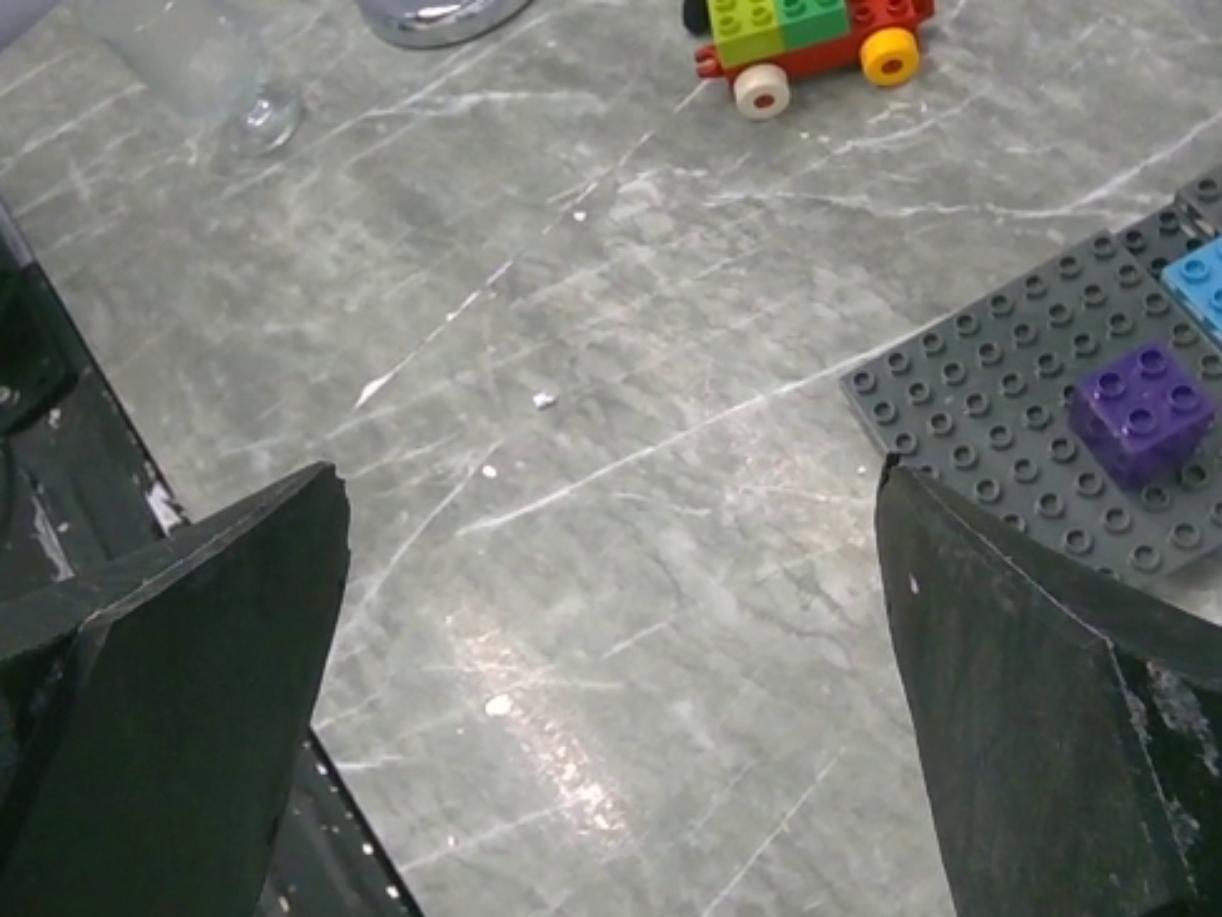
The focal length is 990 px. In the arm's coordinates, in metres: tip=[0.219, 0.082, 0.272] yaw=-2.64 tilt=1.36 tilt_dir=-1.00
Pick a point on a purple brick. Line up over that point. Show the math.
Purple brick: at (1145, 412)
Spot straight below the gripper: (834, 725)
Error right in the picture ≈ 0.119 m
Error up in the picture ≈ 0.089 m
Picture right, in the arm's axes = (cos(yaw), sin(yaw)) = (cos(-2.64), sin(-2.64)) = (-0.877, -0.481)
Picture up, in the arm's axes = (-sin(yaw), cos(yaw)) = (0.481, -0.877)
Move = error right × picture right + error up × picture up = 0.119 × (-0.877, -0.481) + 0.089 × (0.481, -0.877) = (-0.062, -0.135) m
Goal = tip + move = (0.219, 0.082) + (-0.062, -0.135) = (0.157, -0.053) m
Distance to move = √((-0.062)² + (-0.135)²) = 0.149 m
Lined up already (within 0.02 m)? 0.149 ≥ 0.02, so no
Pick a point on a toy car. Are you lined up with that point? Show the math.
Toy car: at (815, 23)
Spot straight below the gripper: (834, 725)
Error right in the picture ≈ 0.022 m
Error up in the picture ≈ 0.310 m
Picture right, in the arm's axes = (cos(yaw), sin(yaw)) = (cos(-2.64), sin(-2.64)) = (-0.877, -0.481)
Picture up, in the arm's axes = (-sin(yaw), cos(yaw)) = (0.481, -0.877)
Move = error right × picture right + error up × picture up = 0.022 × (-0.877, -0.481) + 0.310 × (0.481, -0.877) = (0.130, -0.282) m
Goal = tip + move = (0.219, 0.082) + (0.130, -0.282) = (0.349, -0.200) m
Distance to move = √(0.130² + (-0.282)²) = 0.311 m
Lined up (within 0.02 m)? 0.311 ≥ 0.02, so no
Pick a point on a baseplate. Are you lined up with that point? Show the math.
Baseplate: at (1027, 424)
Spot straight below the gripper: (834, 725)
Error right in the picture ≈ 0.086 m
Error up in the picture ≈ 0.105 m
Picture right, in the arm's axes = (cos(yaw), sin(yaw)) = (cos(-2.64), sin(-2.64)) = (-0.877, -0.481)
Picture up, in the arm's axes = (-sin(yaw), cos(yaw)) = (0.481, -0.877)
Move = error right × picture right + error up × picture up = 0.086 × (-0.877, -0.481) + 0.105 × (0.481, -0.877) = (-0.025, -0.133) m
Goal = tip + move = (0.219, 0.082) + (-0.025, -0.133) = (0.194, -0.051) m
Distance to move = √((-0.025)² + (-0.133)²) = 0.135 m
Lined up (within 0.02 m)? 0.135 ≥ 0.02, so no
